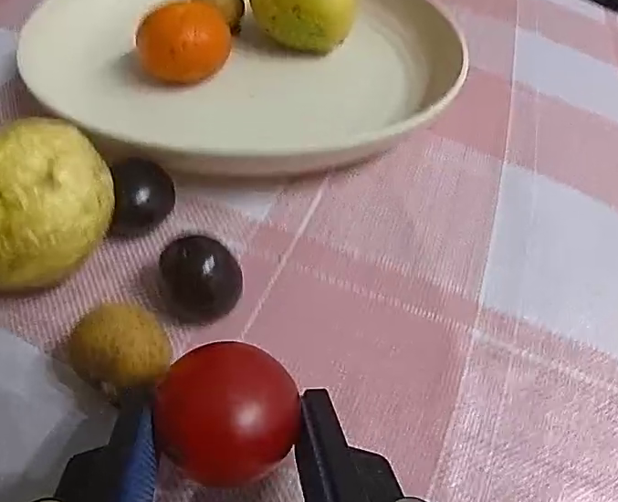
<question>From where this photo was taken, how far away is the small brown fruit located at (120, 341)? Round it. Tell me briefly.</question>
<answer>Approximately 0.12 metres.</answer>
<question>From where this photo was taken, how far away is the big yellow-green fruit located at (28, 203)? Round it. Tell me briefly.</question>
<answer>Approximately 0.13 metres.</answer>
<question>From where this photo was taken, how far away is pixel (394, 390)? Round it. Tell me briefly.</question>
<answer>Approximately 0.15 metres.</answer>
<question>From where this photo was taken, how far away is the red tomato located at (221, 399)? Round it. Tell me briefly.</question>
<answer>Approximately 0.11 metres.</answer>
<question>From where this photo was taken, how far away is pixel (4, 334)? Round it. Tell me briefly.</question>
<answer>Approximately 0.14 metres.</answer>
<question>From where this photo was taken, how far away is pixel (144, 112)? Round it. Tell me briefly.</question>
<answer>Approximately 0.21 metres.</answer>
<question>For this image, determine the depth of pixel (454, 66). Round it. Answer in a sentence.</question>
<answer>The camera is 0.22 metres from pixel (454, 66).</answer>
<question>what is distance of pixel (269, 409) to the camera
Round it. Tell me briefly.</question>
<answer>Somewhere near 0.11 metres.</answer>
